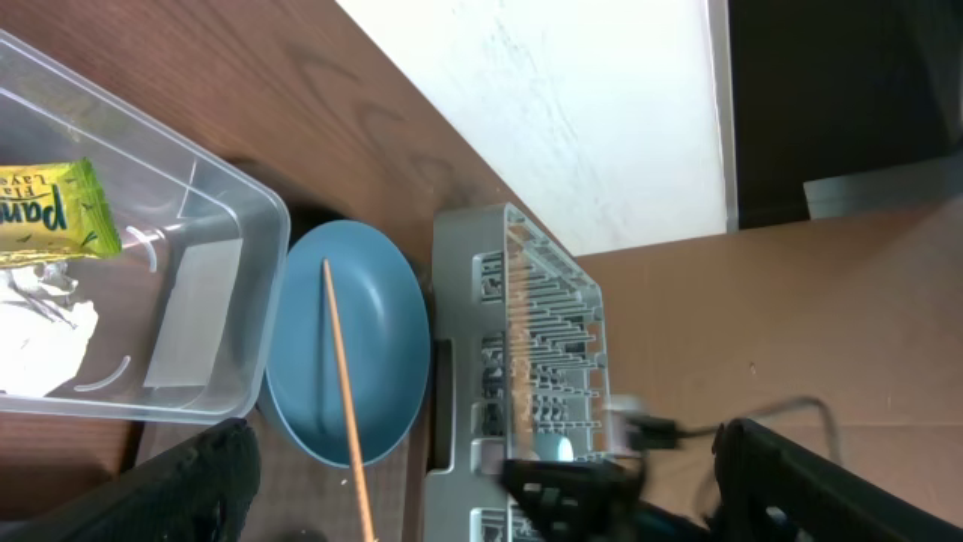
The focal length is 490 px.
Question for the scene: gripper goes 4 inches ahead in its facing direction — is the green-yellow wrapper near column 54, row 213 still beyond it? Return a boolean. True
Find the left/right offset of the green-yellow wrapper near column 54, row 213 relative to the tips of the gripper. (Unit: inches) Roughly is fine. Use a full sentence. To line the gripper up with the green-yellow wrapper near column 54, row 213, it needs to move 8 inches left.
